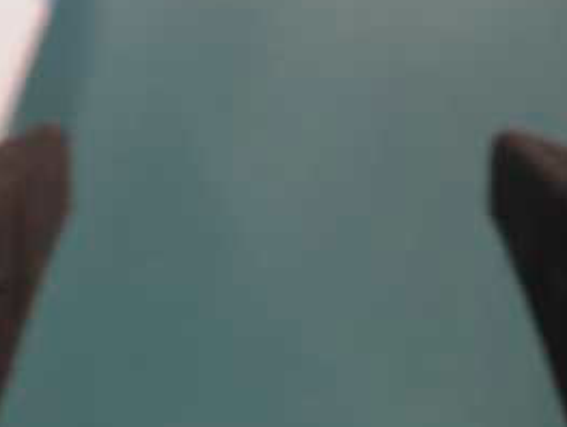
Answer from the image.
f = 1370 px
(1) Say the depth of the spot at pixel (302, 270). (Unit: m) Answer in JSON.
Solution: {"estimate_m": 0.297}
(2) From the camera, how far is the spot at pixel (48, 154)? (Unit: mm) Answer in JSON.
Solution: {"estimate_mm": 148}
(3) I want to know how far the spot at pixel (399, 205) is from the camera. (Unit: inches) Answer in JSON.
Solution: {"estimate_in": 11.9}
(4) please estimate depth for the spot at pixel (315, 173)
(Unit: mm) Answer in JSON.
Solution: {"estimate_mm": 304}
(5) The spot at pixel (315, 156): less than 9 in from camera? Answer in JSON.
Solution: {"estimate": false}
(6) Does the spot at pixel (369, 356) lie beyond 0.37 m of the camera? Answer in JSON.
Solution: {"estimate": false}
